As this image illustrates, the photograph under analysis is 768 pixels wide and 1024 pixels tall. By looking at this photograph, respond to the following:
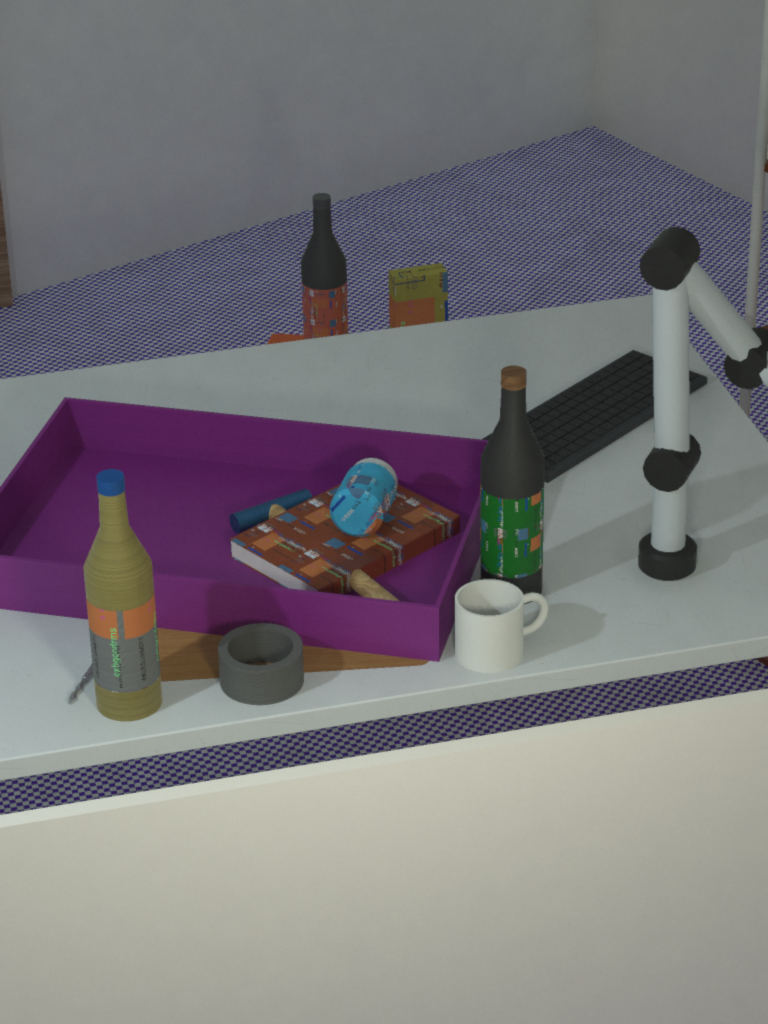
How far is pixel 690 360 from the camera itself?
11.772 feet

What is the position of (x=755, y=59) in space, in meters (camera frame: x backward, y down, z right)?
(-5.657, -1.018, 0.836)

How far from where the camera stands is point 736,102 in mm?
5757

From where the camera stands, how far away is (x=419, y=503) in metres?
3.205

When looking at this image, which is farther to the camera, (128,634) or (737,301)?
(737,301)

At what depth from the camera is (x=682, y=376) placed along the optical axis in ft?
9.726

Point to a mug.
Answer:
(493, 624)

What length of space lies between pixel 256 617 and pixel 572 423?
0.635m

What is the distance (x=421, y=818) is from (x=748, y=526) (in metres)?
0.779

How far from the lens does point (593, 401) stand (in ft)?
11.330

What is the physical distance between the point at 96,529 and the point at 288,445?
285mm

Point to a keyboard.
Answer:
[596,411]

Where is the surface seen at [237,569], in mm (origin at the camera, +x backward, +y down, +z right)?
(-3126, 71, -182)

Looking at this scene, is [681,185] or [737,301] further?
[681,185]

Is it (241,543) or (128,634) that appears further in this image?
(241,543)

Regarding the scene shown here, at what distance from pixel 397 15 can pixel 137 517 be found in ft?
9.116

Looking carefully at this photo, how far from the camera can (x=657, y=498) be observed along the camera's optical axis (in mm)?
3054

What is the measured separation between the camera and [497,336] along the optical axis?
3.662m

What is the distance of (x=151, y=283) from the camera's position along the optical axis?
5516 mm
